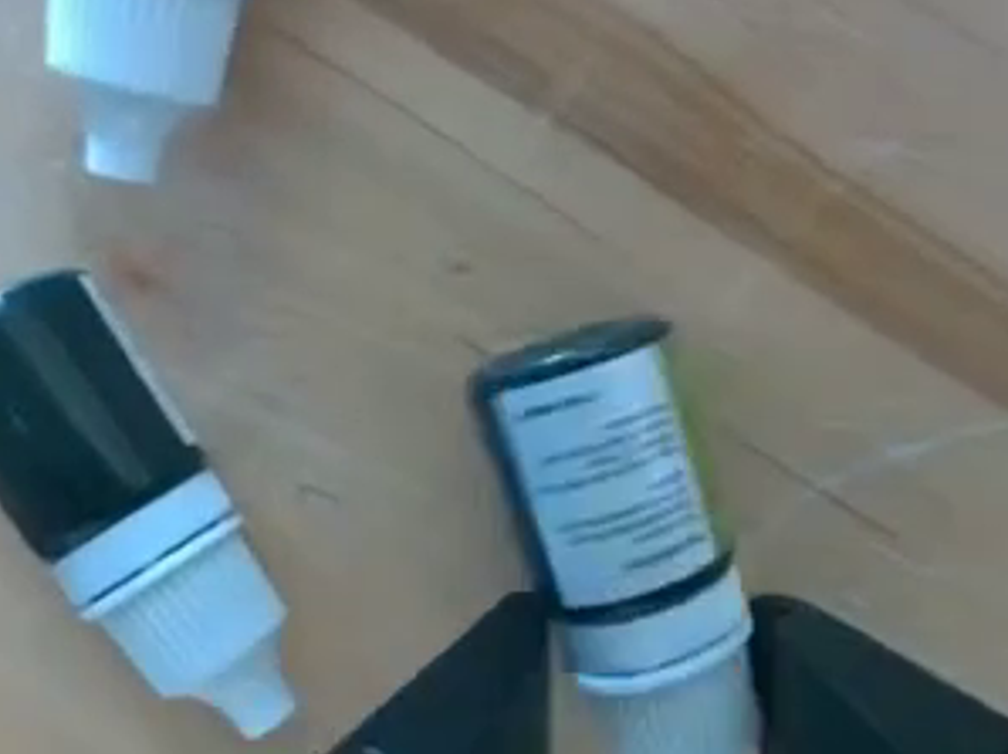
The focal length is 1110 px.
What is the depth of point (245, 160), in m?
0.11
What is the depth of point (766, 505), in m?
0.11
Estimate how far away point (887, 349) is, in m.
0.10
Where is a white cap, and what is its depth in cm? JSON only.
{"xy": [657, 667], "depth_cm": 9.3}
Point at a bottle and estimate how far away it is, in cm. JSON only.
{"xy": [32, 380], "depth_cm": 9.8}
